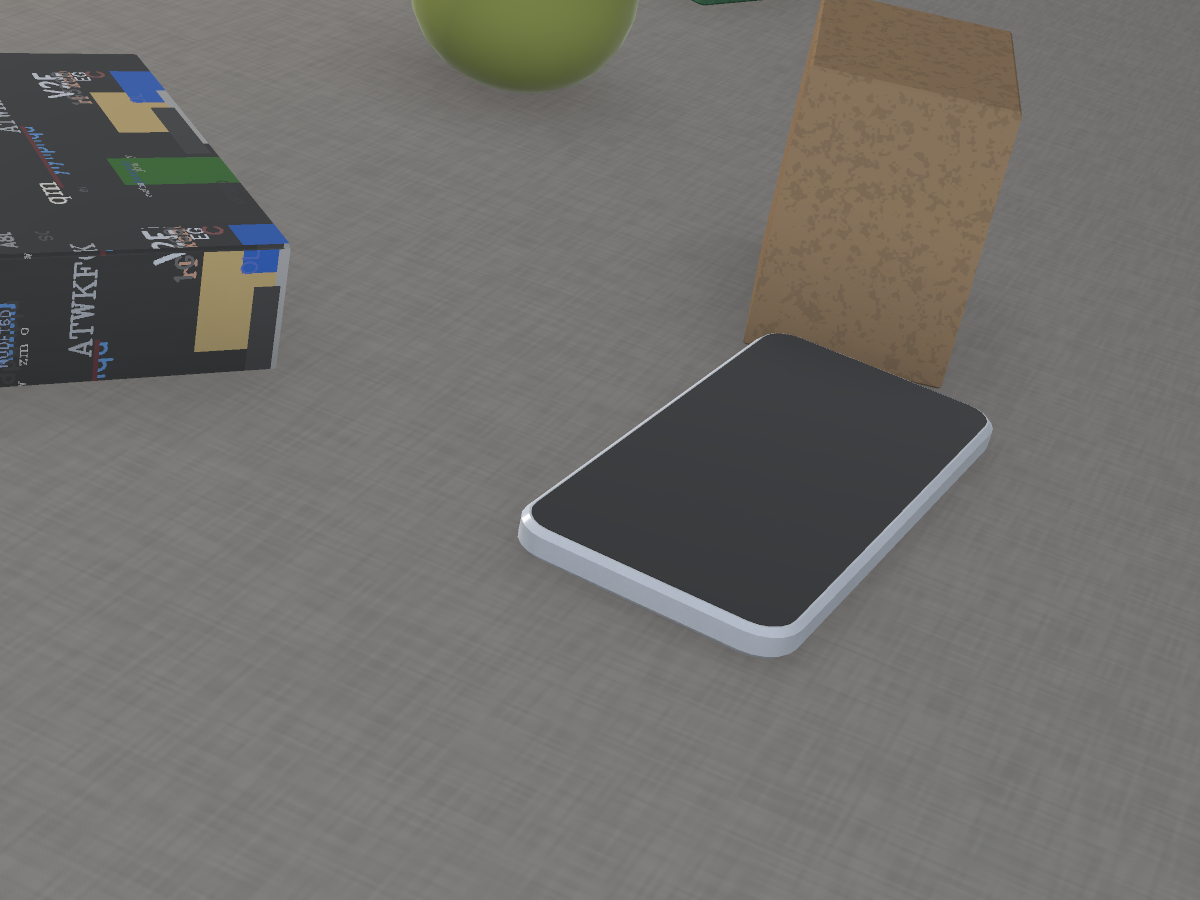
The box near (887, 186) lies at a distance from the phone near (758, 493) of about 11.1 centimetres.
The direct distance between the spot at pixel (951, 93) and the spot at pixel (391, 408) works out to 17.1 centimetres.
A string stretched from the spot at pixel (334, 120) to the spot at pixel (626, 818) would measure 35.0 centimetres.
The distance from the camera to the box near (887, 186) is 55.7 centimetres.
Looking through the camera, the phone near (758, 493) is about 49.4 centimetres away.
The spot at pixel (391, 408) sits 51.4 centimetres from the camera.
